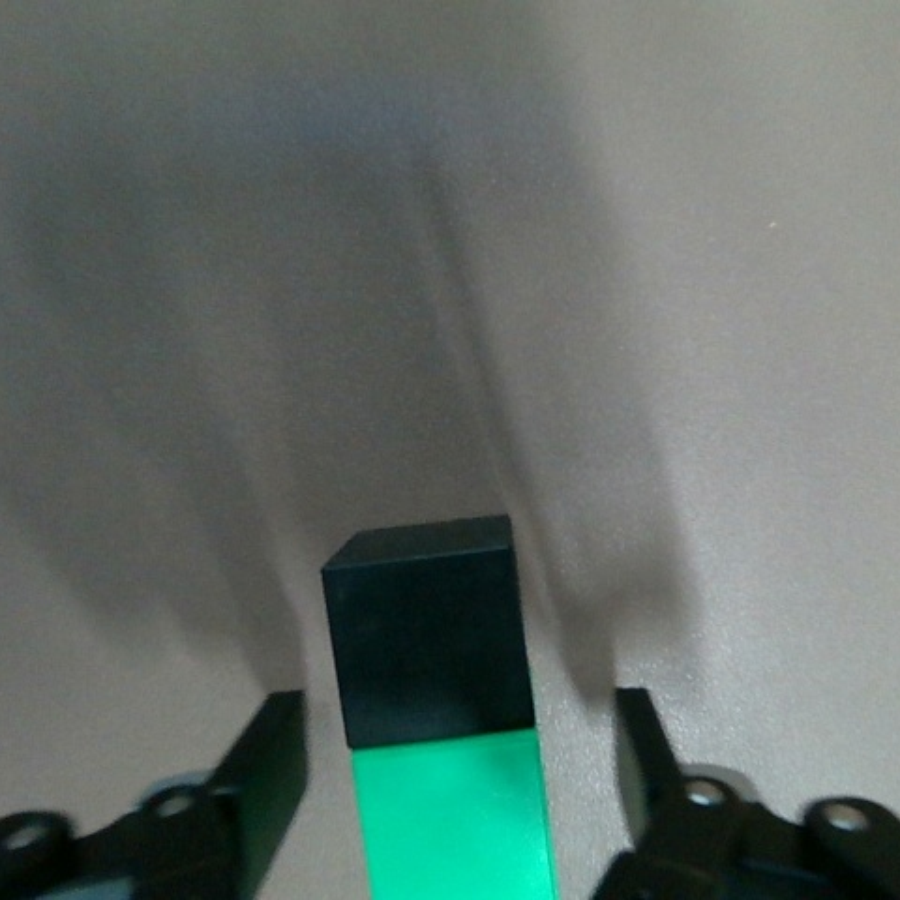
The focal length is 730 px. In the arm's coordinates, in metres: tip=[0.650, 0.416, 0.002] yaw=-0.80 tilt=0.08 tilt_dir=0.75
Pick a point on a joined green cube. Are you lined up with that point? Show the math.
Joined green cube: at (450, 816)
Where the gripper would land: (459, 717)
Error right in the image: about 0.001 m
Error up in the image: about 0.001 m
Image right, in the arm's axes = (cos(yaw), sin(yaw)) = (cos(-0.80), sin(-0.80)) = (0.697, -0.717)
Image up, in the arm's axes = (-sin(yaw), cos(yaw)) = (0.717, 0.697)
Move = error right * image right + error up * image up = 0.001 * (0.697, -0.717) + 0.001 * (0.717, 0.697) = (0.001, 0.000) m
New position = tip + move = (0.650, 0.416) + (0.001, 0.000) = (0.651, 0.416) m
Distance to move = sqrt(0.001^2 + 0.000^2) = 0.001 m
Lined up (within 0.02 m)? 0.001 < 0.02, so yes
